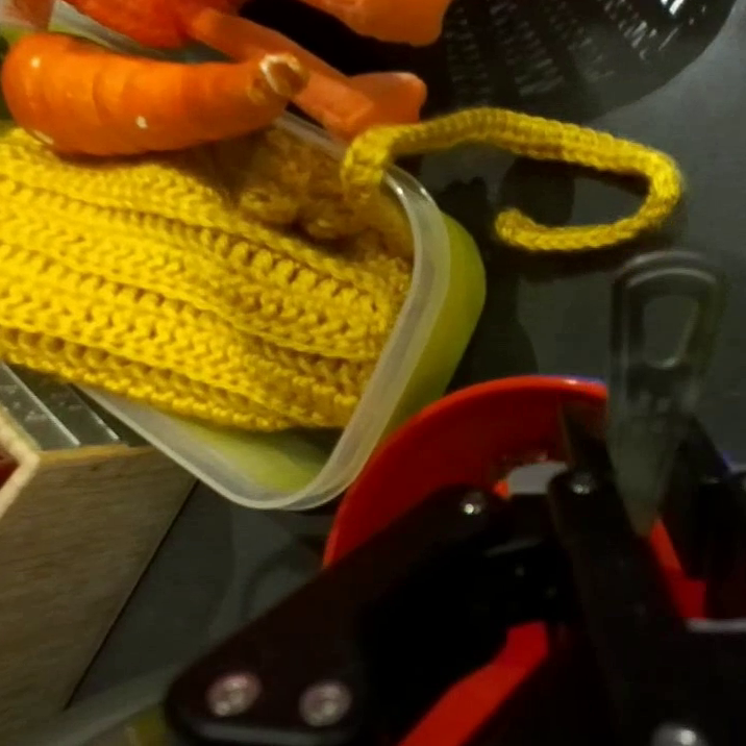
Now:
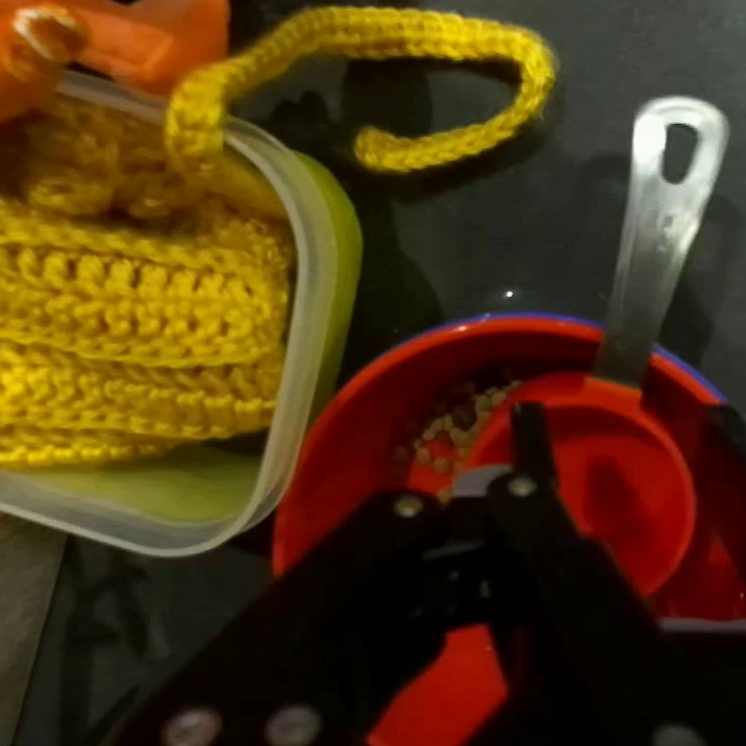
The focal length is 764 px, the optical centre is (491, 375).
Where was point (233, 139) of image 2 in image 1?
[393, 183]
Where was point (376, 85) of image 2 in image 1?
[532, 181]
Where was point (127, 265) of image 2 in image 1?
[290, 264]
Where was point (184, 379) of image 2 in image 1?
[303, 364]
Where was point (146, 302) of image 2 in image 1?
[293, 294]
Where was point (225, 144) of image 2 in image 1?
[384, 183]
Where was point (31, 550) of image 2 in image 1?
[155, 492]
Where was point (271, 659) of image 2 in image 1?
on the gripper
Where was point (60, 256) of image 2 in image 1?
[245, 246]
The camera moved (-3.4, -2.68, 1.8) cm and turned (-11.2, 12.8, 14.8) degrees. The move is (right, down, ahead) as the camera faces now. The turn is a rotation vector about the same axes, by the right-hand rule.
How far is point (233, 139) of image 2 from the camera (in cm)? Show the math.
Same point in image 1: (393, 183)
Lens distortion: small
With the camera's turn undone = (393, 183) rotated by (11.2, -12.8, -14.8) degrees = (124, 57)
Shift in x = 124 − 233 = -109 px
Pixels from centre = 124 − 491 = -367 px
Depth = (focal length × move right − pixels from centre × move ahead) ÷ shift = (764 × (-3.4) − (-367) × 1.8) ÷ (-109) = (-2597.6 − (-660.6)) ÷ (-109) = -1937 ÷ (-109) = 17.8 cm
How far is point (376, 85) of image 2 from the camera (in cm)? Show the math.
Same point in image 1: (532, 181)
Lens distortion: small
With the camera's turn undone = (532, 181) rotated by (11.2, -12.8, -14.8) degrees = (281, 25)
Shift in x = 281 − 376 = -95 px
Pixels from centre = 281 − 491 = -210 px
Depth = (focal length × move right − pixels from centre × move ahead) ÷ shift = (764 × (-3.4) − (-210) × 1.8) ÷ (-95) = (-2597.6 − (-378)) ÷ (-95) = -2219.6 ÷ (-95) = 23.4 cm
